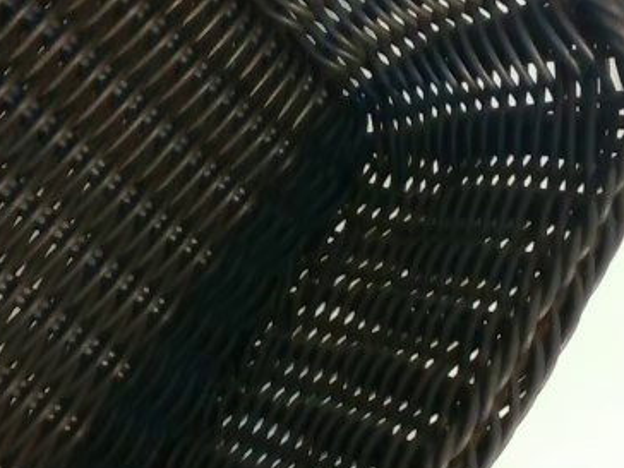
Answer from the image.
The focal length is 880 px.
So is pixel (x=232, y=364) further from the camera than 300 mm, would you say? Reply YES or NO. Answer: NO
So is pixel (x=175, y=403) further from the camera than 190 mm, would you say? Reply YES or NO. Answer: YES
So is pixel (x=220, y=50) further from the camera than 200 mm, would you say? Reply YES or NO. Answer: YES
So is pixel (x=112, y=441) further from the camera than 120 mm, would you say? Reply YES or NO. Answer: YES
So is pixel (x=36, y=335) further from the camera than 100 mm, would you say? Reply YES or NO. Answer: YES
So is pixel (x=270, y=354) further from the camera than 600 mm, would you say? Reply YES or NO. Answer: NO
